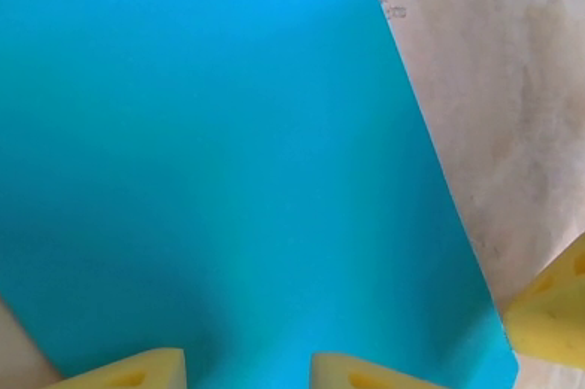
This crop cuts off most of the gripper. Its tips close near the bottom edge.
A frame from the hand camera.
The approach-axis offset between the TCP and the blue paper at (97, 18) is 19 millimeters.
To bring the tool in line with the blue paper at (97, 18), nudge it left.
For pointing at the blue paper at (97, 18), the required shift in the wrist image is up.
